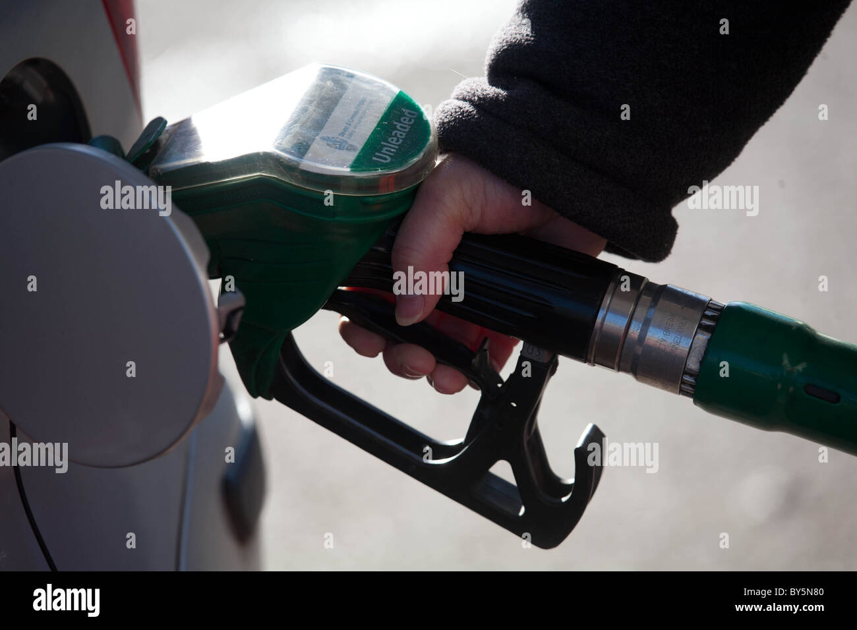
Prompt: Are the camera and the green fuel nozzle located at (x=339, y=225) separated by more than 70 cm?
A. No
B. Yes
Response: A.

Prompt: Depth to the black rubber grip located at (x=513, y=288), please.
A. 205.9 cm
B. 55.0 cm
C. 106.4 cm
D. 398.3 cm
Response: B.

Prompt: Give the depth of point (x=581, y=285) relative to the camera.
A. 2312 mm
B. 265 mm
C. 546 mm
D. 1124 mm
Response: C.

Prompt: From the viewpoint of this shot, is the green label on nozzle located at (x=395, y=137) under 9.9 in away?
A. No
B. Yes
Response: A.

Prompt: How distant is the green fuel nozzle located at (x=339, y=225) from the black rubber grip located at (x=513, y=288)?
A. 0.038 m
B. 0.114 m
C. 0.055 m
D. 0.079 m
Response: D.

